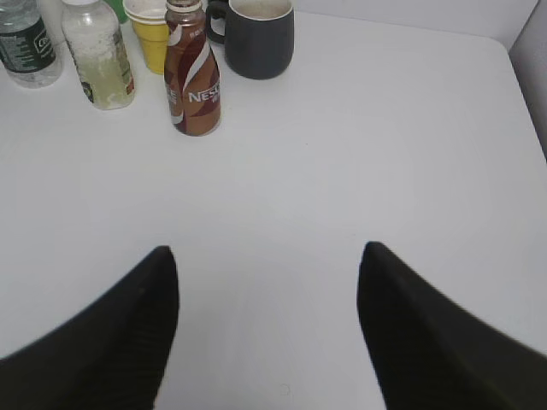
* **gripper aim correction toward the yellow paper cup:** left: 12.7 cm, up: 4.0 cm
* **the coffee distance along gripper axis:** 31.9 cm
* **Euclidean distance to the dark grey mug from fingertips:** 42.2 cm
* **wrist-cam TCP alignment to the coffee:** left: 7.0 cm, up: 0.8 cm
